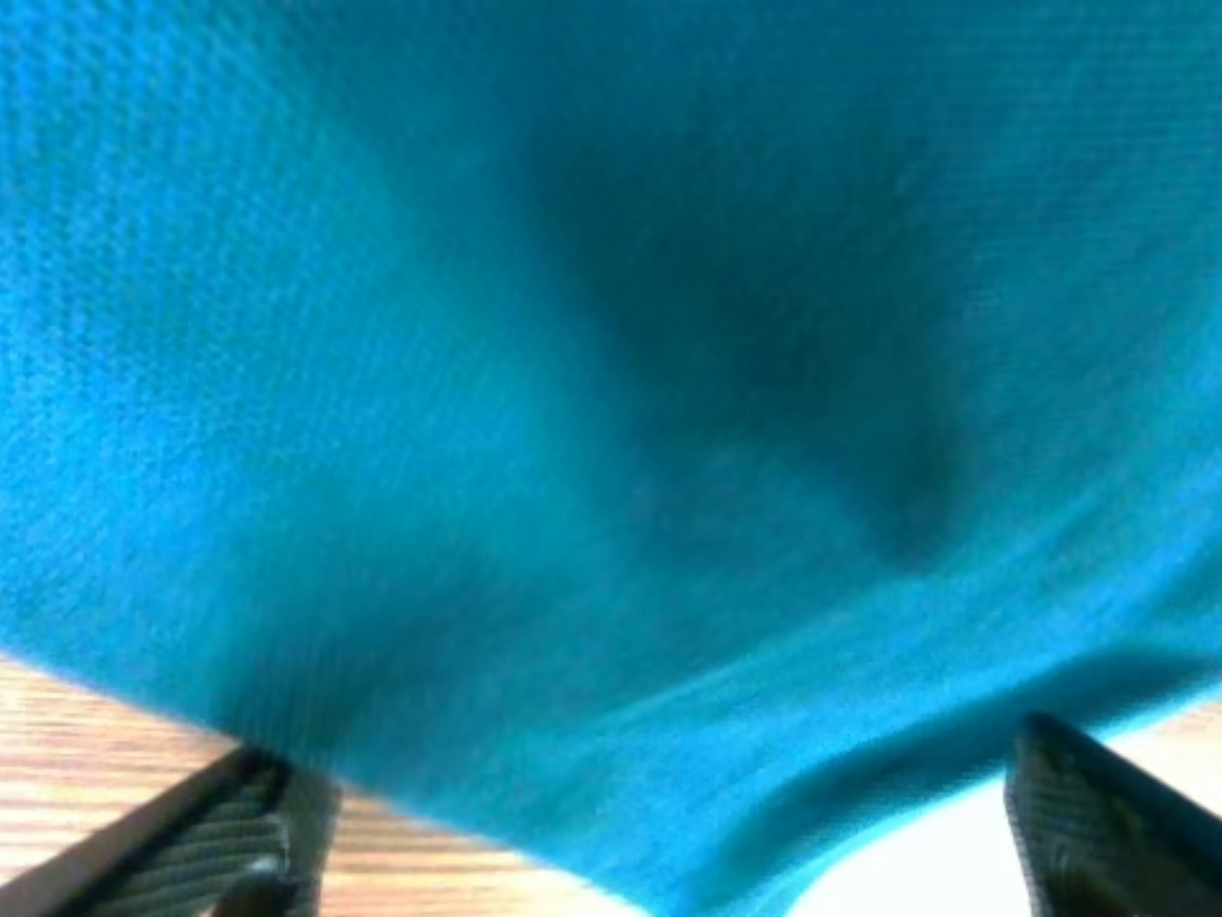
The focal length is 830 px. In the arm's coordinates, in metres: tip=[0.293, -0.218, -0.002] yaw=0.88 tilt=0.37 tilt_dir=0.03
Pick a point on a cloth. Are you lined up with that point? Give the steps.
Cloth: pixel (607, 406)
Spot straight below the gripper: (647, 666)
Error right in the image: about -0.003 m
Error up in the image: about 0.041 m
Image right, in the arm's axes = (cos(yaw), sin(yaw)) = (cos(0.88), sin(0.88)) = (0.637, 0.771)
Image up, in the arm's axes = (-sin(yaw), cos(yaw)) = (-0.771, 0.637)
Move = error right * image right + error up * image up = -0.003 * (0.637, 0.771) + 0.041 * (-0.771, 0.637) = (-0.034, 0.024) m
Target = tip + move = (0.293, -0.218) + (-0.034, 0.024) = (0.259, -0.194) m
Distance to move = sqrt((-0.034)^2 + 0.024^2) = 0.042 m
Lined up (within 0.02 m)? 0.042 >= 0.02, so no
